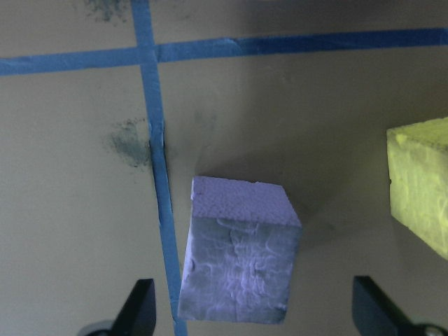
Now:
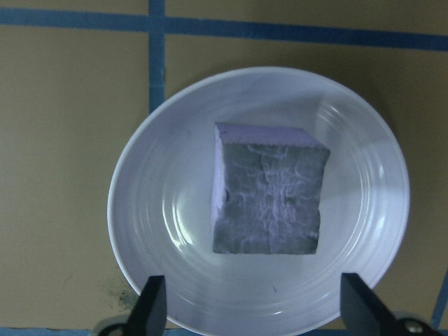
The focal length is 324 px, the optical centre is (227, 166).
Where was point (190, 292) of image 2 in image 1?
out of view
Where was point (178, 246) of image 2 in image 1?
out of view
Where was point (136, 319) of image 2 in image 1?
on the gripper
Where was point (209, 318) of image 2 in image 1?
out of view
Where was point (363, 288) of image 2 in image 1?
on the gripper
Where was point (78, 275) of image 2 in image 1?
out of view
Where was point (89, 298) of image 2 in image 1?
out of view
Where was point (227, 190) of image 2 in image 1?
moved
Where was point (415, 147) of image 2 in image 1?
out of view
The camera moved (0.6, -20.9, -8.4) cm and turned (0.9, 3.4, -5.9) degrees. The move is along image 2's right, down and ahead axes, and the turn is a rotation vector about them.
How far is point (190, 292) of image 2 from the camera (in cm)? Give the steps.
Match in image 1: out of view, so can't triangulate
Estimated depth ≈ 24.6 cm
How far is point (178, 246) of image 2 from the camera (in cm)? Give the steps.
Match in image 1: out of view, so can't triangulate
Estimated depth ≈ 24.1 cm
